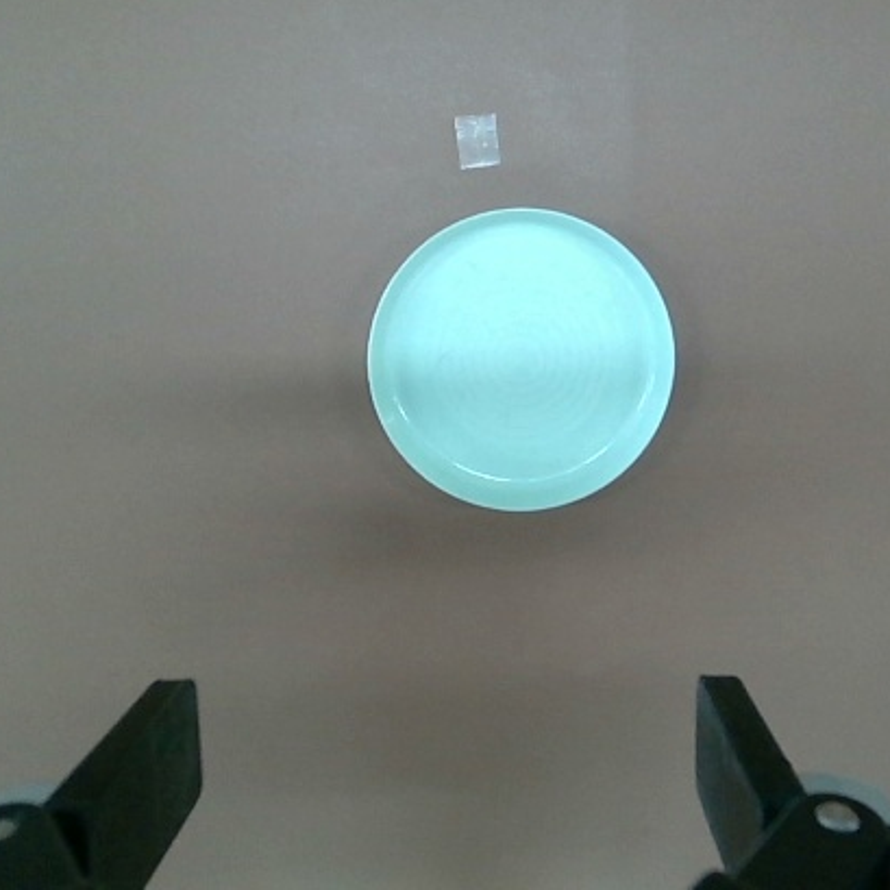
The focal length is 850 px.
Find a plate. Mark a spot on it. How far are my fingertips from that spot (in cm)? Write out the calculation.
Where the fingertips would meet: at (447, 696), depth ≈ 16.4 cm
Plate: at (521, 340), depth ≈ 51.8 cm
Ahead = object depth - fingertip depth = 51.8 - 16.4 = 35.4 cm
Right of the fingertips ≈ 2.3 cm
Down from the fingertips ≈ -8.5 cm
Straight-line distance = sqrt(ahead^2 + right^2 + down^2) = sqrt(35.4^2 + 2.3^2 + (-8.5)^2) = 36.5 cm
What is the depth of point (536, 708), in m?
0.56
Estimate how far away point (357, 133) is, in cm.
49.2
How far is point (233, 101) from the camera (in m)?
0.49
